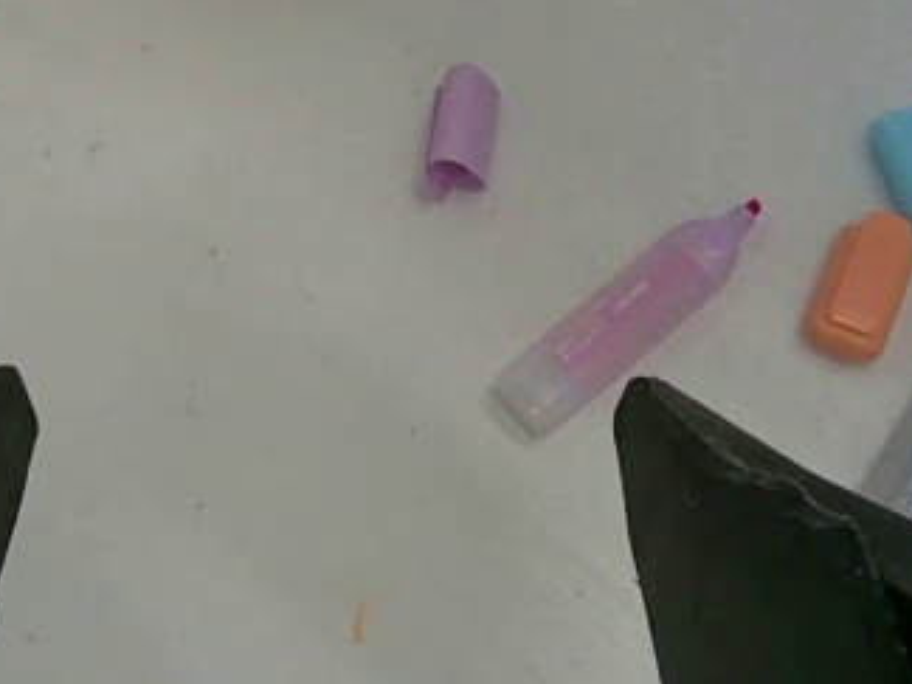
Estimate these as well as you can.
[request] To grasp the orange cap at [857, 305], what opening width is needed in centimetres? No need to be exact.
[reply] 2
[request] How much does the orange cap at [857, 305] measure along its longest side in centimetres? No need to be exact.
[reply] 5
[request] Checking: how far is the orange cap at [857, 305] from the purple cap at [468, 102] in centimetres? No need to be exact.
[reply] 14
